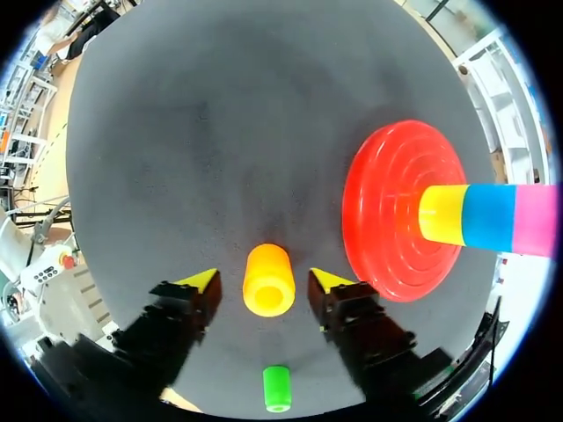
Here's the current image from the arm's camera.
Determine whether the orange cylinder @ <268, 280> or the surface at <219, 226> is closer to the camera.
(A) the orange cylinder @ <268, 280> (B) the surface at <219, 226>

A

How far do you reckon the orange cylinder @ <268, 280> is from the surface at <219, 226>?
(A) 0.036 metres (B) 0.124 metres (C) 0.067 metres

C

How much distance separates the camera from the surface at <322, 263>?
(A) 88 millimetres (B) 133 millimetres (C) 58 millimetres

B

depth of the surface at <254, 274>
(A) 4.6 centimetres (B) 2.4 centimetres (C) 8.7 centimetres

C

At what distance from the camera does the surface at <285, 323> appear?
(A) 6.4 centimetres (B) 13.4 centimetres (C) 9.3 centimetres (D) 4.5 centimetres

B

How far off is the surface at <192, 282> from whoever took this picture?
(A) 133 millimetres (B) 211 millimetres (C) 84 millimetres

C

